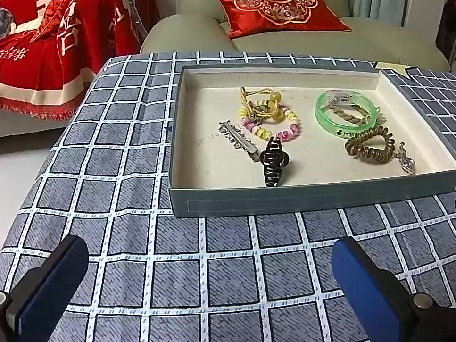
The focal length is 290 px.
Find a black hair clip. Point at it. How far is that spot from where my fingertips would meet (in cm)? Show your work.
Where the fingertips would meet: at (207, 229), depth ≈ 13.1 cm
Black hair clip: at (274, 160), depth ≈ 24.4 cm
Ahead = object depth − fingertip depth = 24.4 − 13.1 = 11.3 cm
Right of the fingertips ≈ 5.7 cm
Down from the fingertips ≈ -2.9 cm
Straight-line distance = √(ahead² + right² + down²) = √(11.3² + 5.7² + (-2.9)²) = 13.0 cm
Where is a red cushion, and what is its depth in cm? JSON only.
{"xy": [258, 0], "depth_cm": 85.7}
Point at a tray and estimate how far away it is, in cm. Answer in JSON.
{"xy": [214, 179], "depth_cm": 25.5}
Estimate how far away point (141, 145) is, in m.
0.298
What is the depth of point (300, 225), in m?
0.219
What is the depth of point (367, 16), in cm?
109.6
